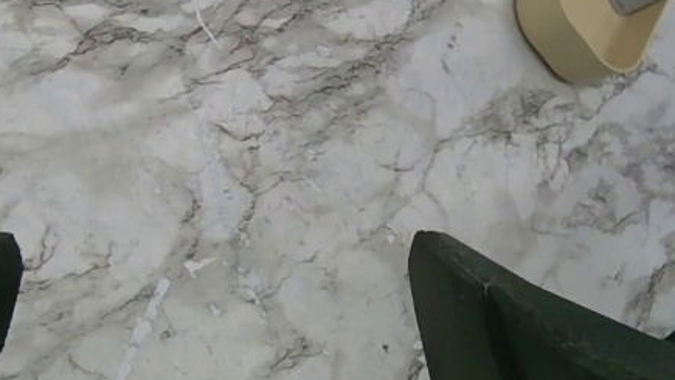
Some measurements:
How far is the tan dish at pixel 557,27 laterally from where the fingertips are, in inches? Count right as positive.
+9.1

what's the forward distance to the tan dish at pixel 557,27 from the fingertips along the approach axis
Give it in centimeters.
29.6

